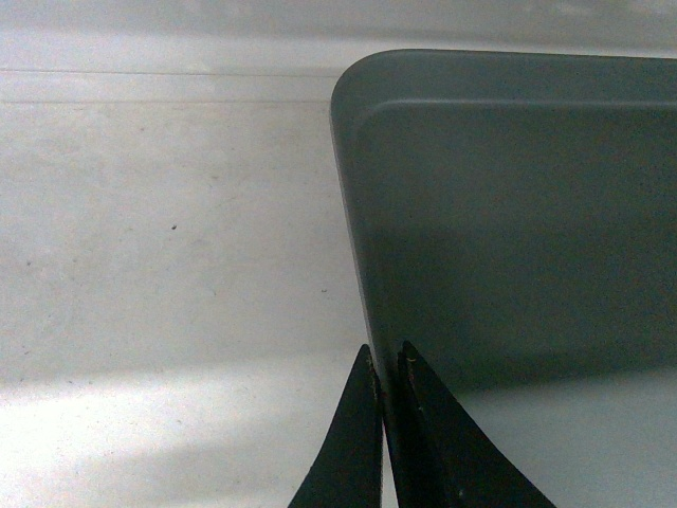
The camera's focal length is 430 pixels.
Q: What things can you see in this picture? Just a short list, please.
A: dark grey tray, pale speckled surface, black gripper fingers
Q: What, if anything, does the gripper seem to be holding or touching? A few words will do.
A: the rim of the dark grey tray
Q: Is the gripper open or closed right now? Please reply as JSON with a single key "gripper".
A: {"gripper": "closed"}
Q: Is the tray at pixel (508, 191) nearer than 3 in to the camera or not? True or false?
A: False
